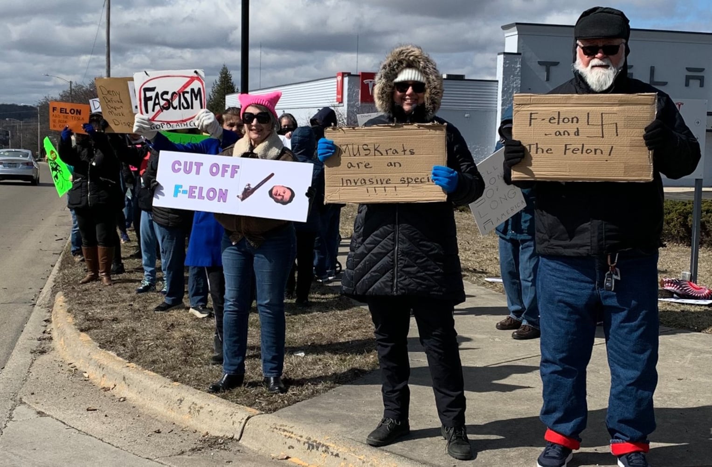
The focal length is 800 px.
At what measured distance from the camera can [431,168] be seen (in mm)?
4098

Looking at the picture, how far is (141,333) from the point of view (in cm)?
691

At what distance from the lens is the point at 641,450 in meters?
3.79

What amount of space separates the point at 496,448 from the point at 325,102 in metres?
33.3

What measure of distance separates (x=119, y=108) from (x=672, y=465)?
5001 mm

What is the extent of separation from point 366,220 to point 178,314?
3.94 metres

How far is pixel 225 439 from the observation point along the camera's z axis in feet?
15.7

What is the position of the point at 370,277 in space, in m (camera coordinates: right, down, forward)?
(0.08, 0.23, 4.15)

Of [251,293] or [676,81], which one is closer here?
[251,293]

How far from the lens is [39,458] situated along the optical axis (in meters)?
4.48

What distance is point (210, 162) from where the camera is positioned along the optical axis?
5.27m

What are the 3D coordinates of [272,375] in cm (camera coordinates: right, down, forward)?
(-55, 93, 523)

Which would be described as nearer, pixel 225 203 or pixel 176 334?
pixel 225 203

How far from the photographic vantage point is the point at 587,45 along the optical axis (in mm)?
3637

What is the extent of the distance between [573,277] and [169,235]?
16.3 ft

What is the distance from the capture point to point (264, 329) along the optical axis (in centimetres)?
521

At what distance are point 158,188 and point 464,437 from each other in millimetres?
2691

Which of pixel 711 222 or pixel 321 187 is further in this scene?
pixel 711 222

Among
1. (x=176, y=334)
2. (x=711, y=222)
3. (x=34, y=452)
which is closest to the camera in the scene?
(x=34, y=452)

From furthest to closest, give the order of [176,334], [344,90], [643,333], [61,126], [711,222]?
1. [344,90]
2. [711,222]
3. [61,126]
4. [176,334]
5. [643,333]

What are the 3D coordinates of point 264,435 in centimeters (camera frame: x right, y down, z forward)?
(-53, 117, 463)

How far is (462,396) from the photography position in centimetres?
420

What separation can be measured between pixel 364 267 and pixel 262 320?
127 centimetres
